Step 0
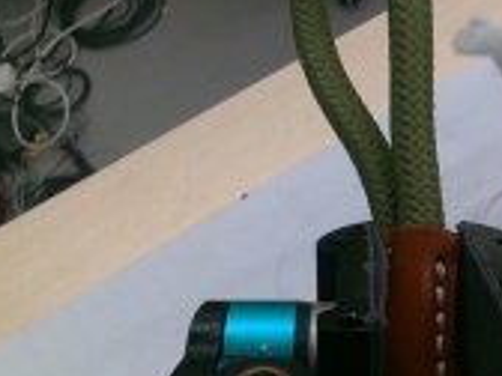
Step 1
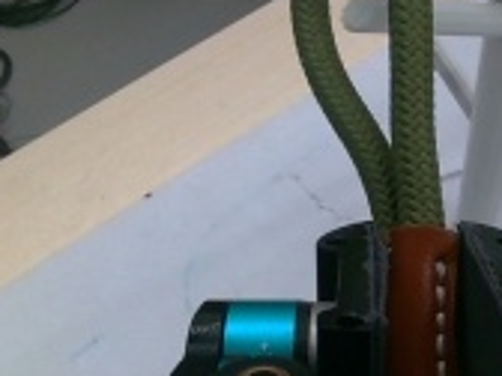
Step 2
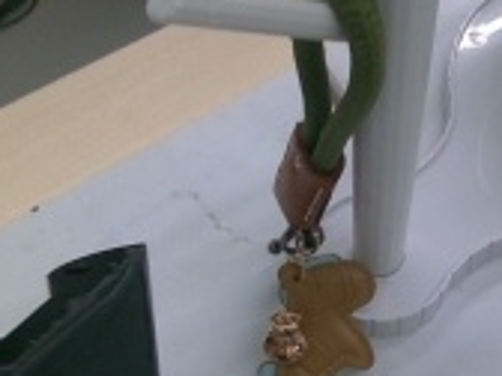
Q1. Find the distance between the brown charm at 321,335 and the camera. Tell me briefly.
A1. I'd say 22.7 centimetres.

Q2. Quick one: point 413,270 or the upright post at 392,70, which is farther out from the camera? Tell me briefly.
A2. My answer is point 413,270.

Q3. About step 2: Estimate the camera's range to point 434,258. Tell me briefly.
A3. 24.0 centimetres.

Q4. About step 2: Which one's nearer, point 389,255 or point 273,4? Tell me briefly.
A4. Point 273,4 is nearer the lens.

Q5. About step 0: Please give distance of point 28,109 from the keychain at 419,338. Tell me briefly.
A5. Close to 134.2 centimetres.

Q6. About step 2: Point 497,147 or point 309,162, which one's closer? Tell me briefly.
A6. Point 309,162 is closer.

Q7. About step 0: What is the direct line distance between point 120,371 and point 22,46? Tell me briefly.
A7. It's about 126.9 centimetres.

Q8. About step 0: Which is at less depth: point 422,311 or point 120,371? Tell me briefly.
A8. Point 422,311 is nearer.

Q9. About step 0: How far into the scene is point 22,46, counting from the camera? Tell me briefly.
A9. Around 144.5 centimetres.

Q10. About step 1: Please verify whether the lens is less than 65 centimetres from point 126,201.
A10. Yes.

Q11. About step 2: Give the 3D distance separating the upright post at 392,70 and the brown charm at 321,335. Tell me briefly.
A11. Looks like 11.2 centimetres.

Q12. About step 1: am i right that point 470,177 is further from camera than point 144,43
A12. No.

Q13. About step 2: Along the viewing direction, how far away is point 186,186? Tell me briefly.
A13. Roughly 28.8 centimetres from the viewpoint.

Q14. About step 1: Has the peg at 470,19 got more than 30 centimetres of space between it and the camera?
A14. No.

